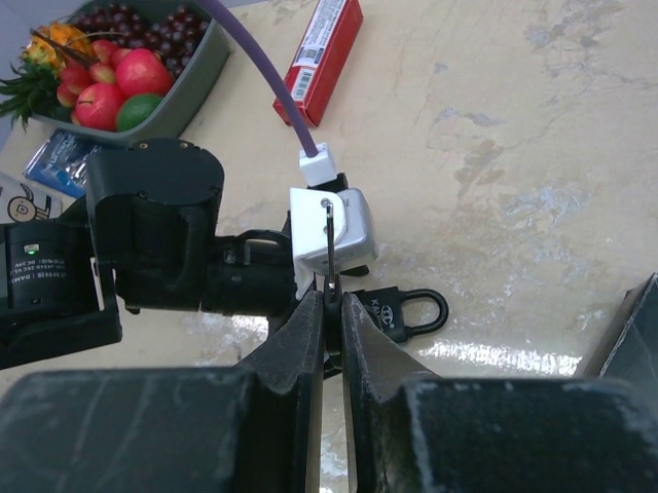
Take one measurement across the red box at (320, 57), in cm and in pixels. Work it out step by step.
Real size ≈ 6.1 cm
Edge pixels: (298, 48), (343, 67)
Size in pixels = √((343 − 298)² + (67 − 48)²) = 49 px
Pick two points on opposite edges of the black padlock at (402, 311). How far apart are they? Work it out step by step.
Real size ≈ 4.7 cm
Edge pixels: (400, 290), (406, 340)
Size in pixels = √((406 − 400)² + (340 − 290)²) = 50 px
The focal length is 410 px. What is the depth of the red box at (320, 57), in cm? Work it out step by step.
Distance = focal length × real size / size in pixels = 410 × 6.1 / 49 = 51.0 cm
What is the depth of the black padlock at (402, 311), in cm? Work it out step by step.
Distance = focal length × real size / size in pixels = 410 × 4.7 / 50 = 38.5 cm
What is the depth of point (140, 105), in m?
0.534
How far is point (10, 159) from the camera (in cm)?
70.3
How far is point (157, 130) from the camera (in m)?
0.539
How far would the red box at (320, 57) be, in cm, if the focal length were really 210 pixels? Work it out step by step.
Distance = focal length × real size / size in pixels = 210 × 6.1 / 49 = 26.1 cm
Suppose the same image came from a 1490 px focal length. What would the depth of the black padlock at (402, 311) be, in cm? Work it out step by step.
Distance = focal length × real size / size in pixels = 1490 × 4.7 / 50 = 140.1 cm
